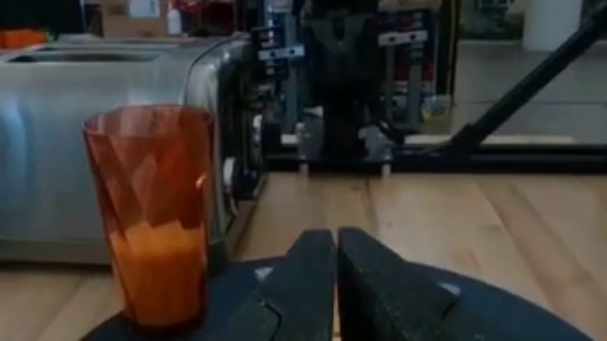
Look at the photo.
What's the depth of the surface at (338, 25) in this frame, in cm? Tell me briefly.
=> The camera sees the surface at (338, 25) at a depth of 57.6cm.
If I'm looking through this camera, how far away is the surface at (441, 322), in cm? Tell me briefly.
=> The depth of the surface at (441, 322) is 6.9cm.
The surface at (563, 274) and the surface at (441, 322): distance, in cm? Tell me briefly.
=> The estimated distance from the surface at (441, 322) to the surface at (563, 274) is 49.7cm.
